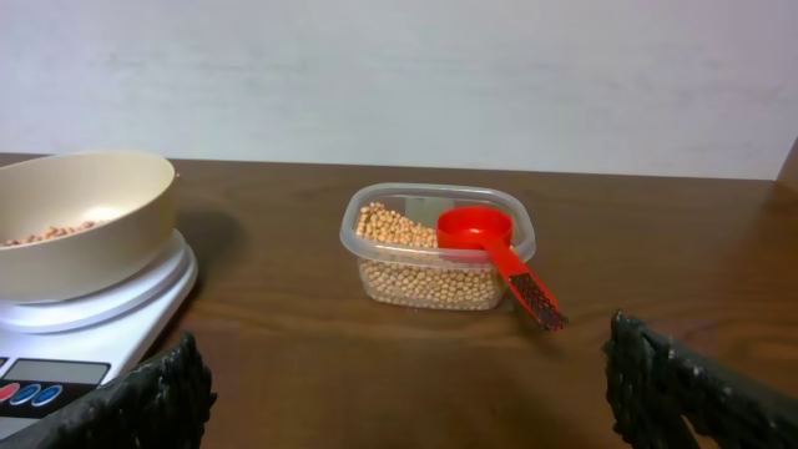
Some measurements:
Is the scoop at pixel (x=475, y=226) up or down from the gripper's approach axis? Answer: down
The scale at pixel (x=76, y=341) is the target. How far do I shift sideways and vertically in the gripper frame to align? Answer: left by 229 millimeters; down by 126 millimeters
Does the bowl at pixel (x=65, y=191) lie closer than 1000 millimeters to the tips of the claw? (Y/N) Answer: Y
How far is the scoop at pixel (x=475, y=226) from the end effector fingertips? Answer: approx. 281 millimeters
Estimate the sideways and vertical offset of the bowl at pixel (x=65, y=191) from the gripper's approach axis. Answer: left by 309 millimeters; down by 57 millimeters
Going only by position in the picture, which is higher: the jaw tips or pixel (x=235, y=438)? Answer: the jaw tips
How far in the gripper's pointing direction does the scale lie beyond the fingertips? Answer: approx. 152 millimeters
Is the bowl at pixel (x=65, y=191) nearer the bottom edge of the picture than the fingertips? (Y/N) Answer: N
